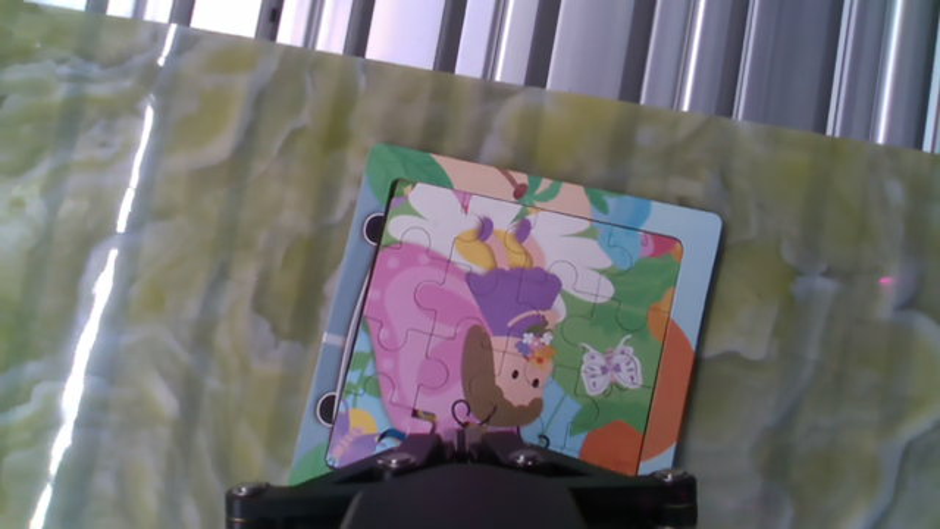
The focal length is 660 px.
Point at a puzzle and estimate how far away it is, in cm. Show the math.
Pixel: (520, 328)
Edges: (333, 308), (688, 382)
Size in the image = √((688 - 333)² + (382 - 308)²) = 363 px
Real size ≈ 14.8 cm
Distance from the camera = focal length · real size / size in the image = 660 · 14.8 / 363 = 26.9 cm
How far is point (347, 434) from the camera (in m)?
0.272
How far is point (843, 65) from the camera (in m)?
0.281
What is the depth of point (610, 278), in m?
0.271
